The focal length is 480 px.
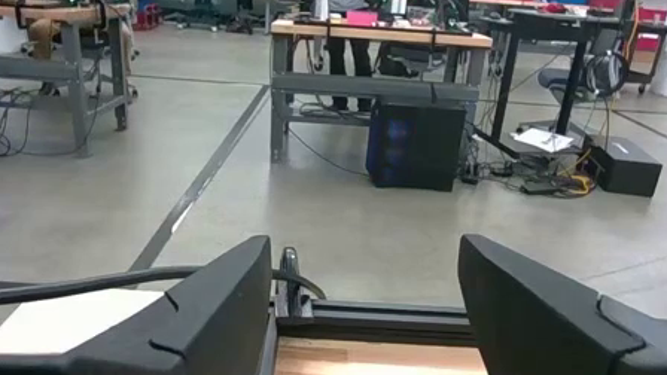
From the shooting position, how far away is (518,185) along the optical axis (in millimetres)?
2848

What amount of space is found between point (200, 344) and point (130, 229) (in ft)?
7.164

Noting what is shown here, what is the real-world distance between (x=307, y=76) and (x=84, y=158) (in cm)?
138.9

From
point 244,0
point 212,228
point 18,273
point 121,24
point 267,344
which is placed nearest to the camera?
point 267,344

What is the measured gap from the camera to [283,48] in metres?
2.473

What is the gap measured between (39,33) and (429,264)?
2.468 m

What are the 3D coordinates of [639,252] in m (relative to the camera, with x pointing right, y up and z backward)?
(1.406, -0.297, -2.235)

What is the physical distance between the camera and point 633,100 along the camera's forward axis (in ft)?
16.781

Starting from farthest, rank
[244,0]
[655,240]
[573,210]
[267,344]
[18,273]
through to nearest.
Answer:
[244,0], [573,210], [655,240], [18,273], [267,344]

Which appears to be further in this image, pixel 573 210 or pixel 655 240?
pixel 573 210

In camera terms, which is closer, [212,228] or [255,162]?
[212,228]

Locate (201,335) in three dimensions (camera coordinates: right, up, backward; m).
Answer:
(-0.017, -0.019, -0.063)

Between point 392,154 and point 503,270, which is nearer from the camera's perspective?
point 503,270

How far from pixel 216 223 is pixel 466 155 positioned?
1.513 metres

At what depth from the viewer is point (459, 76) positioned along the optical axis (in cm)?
285.0

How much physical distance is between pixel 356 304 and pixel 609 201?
9.309 ft

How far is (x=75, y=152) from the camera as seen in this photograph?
2.802 meters

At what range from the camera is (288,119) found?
2.933 metres

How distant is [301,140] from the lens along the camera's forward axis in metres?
3.265

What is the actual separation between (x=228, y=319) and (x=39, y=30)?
3187mm

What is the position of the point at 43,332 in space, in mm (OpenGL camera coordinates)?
(-191, -95, -315)

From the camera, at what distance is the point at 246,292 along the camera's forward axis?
82mm

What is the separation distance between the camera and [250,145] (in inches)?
123.57
